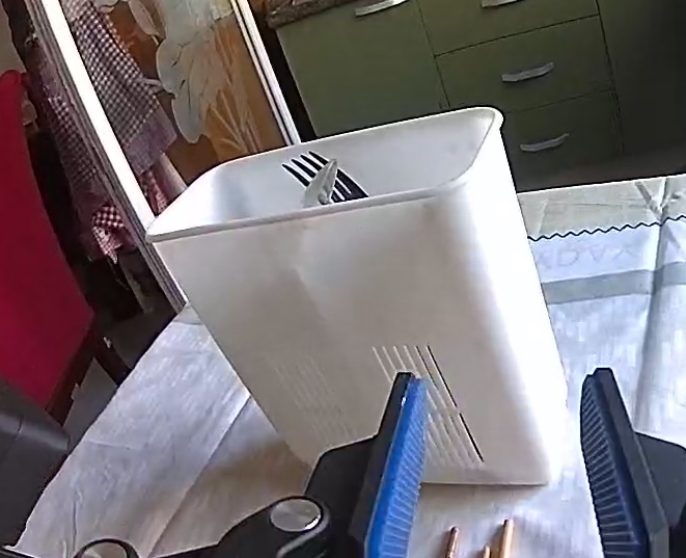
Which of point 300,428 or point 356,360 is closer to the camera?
point 356,360

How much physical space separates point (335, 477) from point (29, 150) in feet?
4.742

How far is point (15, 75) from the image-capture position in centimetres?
111.6

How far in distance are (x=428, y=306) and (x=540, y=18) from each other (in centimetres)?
157.5

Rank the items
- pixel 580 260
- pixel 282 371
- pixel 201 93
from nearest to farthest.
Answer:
pixel 282 371
pixel 580 260
pixel 201 93

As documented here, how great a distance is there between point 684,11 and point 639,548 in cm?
178.3

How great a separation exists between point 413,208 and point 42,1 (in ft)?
2.894

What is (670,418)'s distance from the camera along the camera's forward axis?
260 millimetres

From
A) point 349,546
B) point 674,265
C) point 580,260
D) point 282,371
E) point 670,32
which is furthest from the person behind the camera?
point 670,32

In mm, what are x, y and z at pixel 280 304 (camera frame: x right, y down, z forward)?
(-24, 10, 244)

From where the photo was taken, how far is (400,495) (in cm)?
9.3

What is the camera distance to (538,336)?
0.241 meters

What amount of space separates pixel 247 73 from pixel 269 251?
144.7 centimetres

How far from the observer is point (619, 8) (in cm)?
148.0

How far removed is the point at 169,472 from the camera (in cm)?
38.1

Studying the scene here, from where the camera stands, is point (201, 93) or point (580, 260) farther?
point (201, 93)

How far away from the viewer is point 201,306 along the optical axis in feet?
0.873

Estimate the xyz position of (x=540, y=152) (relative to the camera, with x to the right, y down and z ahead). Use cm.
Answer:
(56.5, -36.8, 176.8)

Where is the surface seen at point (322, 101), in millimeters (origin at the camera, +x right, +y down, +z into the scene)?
(-70, -502, 1791)

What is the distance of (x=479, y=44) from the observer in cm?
161.8

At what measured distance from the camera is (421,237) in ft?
0.651

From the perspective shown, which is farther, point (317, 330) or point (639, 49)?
point (639, 49)

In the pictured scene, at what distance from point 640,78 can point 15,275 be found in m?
1.627
